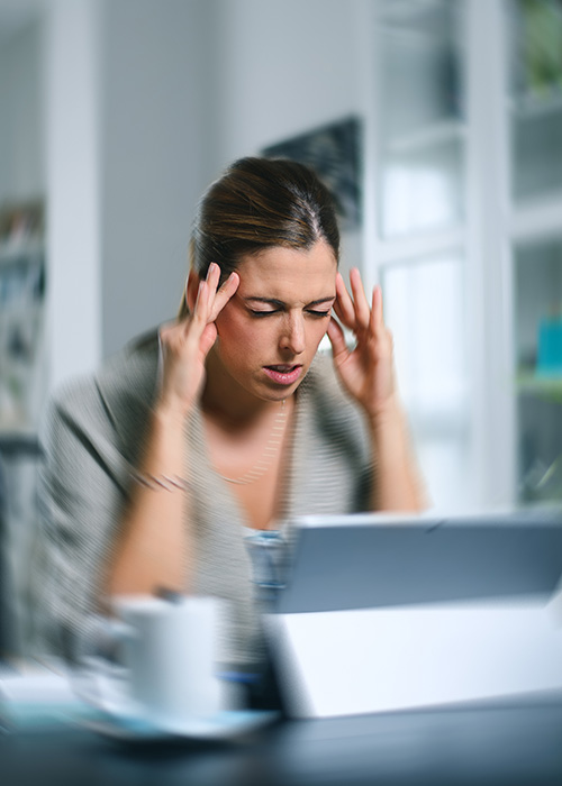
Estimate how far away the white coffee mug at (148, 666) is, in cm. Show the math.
Endpoints: (76, 679), (221, 679)
Physical span ≈ 10.6 cm
Span in pixels = 221 - 76 = 145 px
Focal length ≈ 910 px
Distance = focal length × physical span / span in pixels = 910 × 10.6 / 145 = 66.5 cm
